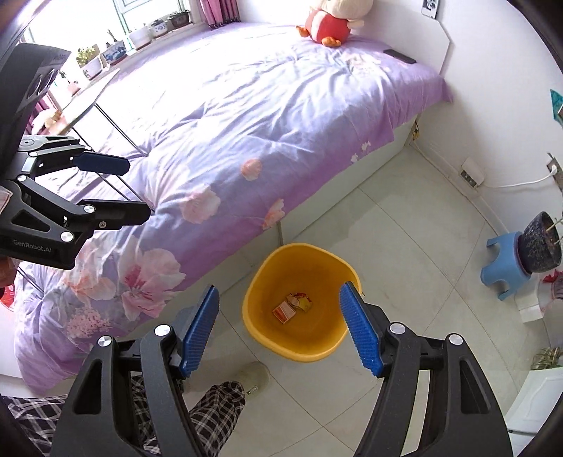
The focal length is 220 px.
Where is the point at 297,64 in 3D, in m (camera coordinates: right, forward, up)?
(0.062, 0.653, 0.646)

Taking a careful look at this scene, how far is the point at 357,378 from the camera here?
2.013 ft

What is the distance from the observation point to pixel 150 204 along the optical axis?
1.364ft

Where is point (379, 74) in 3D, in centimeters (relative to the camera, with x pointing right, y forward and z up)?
(33.4, 53.6, 53.2)

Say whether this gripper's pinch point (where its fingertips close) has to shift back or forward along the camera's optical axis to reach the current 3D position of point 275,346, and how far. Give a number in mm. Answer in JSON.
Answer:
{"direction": "forward", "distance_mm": 234}

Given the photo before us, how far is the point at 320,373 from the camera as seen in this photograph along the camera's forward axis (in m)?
0.636

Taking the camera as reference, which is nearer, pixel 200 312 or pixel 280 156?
pixel 200 312

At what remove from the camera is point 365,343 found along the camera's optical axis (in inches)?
2.96

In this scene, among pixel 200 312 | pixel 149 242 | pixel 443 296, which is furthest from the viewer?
pixel 443 296

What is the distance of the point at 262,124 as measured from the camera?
45.0cm

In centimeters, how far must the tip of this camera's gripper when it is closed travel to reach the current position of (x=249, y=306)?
31.2

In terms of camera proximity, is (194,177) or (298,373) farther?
(298,373)

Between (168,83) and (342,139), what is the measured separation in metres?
0.859

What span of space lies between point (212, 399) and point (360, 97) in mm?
927

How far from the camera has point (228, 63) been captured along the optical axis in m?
0.737

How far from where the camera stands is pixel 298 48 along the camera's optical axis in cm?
75.2

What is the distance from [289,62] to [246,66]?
0.176 m

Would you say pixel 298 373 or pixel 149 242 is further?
pixel 298 373

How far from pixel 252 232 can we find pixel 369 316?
14.89 inches

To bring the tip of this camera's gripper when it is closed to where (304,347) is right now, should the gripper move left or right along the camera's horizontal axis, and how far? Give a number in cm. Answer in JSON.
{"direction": "right", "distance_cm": 5.4}

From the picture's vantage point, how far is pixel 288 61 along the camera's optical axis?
26.67 inches

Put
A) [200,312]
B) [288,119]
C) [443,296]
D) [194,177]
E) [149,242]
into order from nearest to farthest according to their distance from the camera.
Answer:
[200,312] < [149,242] < [194,177] < [288,119] < [443,296]

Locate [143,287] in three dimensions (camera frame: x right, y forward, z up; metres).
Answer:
(-0.274, 0.356, -0.112)

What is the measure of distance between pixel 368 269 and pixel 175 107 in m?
0.946

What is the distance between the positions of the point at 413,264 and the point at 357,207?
13.73 inches

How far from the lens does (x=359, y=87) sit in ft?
1.640

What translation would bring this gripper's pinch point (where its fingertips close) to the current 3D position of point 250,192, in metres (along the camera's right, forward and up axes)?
(-0.059, 0.276, 0.109)
